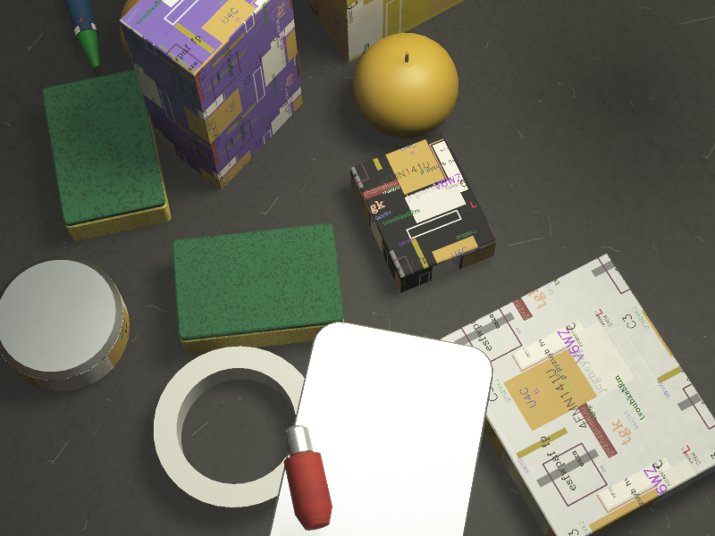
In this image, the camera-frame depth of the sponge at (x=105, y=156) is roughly nine hundred fifty-five millimetres.
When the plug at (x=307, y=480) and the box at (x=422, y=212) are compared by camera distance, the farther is the box.
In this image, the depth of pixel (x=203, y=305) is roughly nine hundred eleven millimetres.
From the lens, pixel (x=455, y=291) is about nine hundred fifty millimetres away.
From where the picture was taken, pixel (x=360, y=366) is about six hundred forty millimetres away.
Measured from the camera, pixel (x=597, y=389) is eight hundred ninety-two millimetres away.
